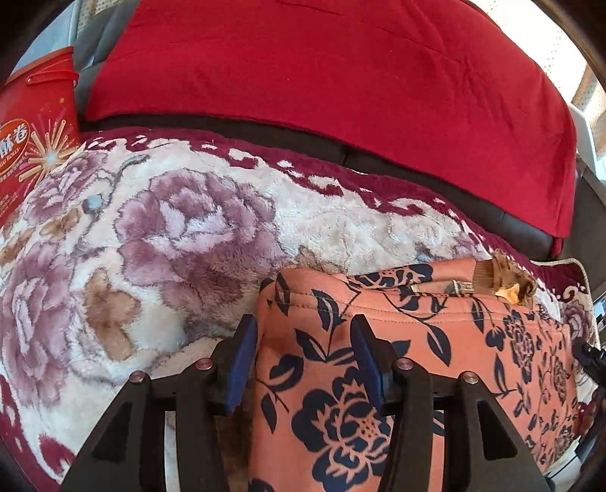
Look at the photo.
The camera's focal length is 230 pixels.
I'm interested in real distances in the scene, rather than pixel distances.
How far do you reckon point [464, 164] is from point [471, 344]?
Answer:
326 mm.
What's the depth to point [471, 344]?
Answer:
130 mm.
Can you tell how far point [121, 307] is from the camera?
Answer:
113 mm.
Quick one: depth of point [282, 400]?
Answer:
98 mm.
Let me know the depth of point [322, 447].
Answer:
85 mm.
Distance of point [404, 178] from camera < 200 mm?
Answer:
No.
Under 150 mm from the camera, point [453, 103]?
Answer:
No.
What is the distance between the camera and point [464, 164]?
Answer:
305 mm.
